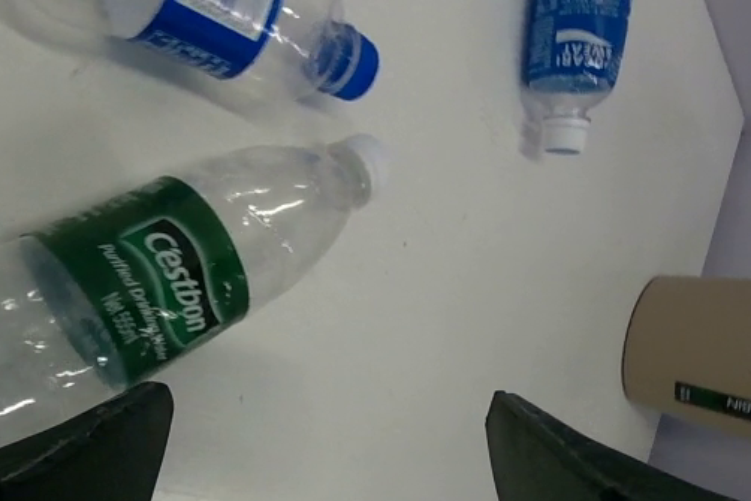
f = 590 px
Are my finger tips less than 6.9 centimetres off from the bottle seen at (6, 343)?
=> Nope.
Along the tool's pointing axis, how far past the tip is the blue label seen at (581, 8)?
=> 32.2 centimetres.
